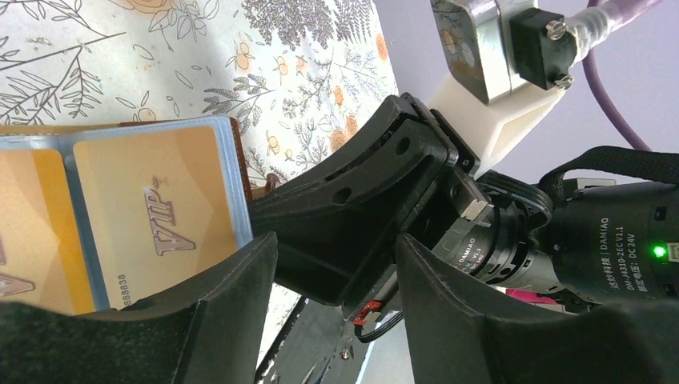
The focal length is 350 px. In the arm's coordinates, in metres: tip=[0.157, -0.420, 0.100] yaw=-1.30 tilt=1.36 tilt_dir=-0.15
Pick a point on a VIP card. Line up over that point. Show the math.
VIP card: at (153, 211)
Where the gripper would land: (299, 240)
Gap right in the picture ≈ -0.044 m
Gap up in the picture ≈ 0.010 m
Picture right, in the arm's axes = (cos(yaw), sin(yaw)) = (cos(-1.30), sin(-1.30)) = (0.267, -0.964)
Picture up, in the arm's axes = (-sin(yaw), cos(yaw)) = (0.964, 0.267)
Move = gap right * picture right + gap up * picture up = -0.044 * (0.267, -0.964) + 0.010 * (0.964, 0.267) = (-0.002, 0.045) m
New position = tip + move = (0.157, -0.420) + (-0.002, 0.045) = (0.155, -0.375) m
Distance to move = sqrt((-0.002)^2 + 0.045^2) = 0.045 m
Lined up already (within 0.02 m)? 0.045 >= 0.02, so no
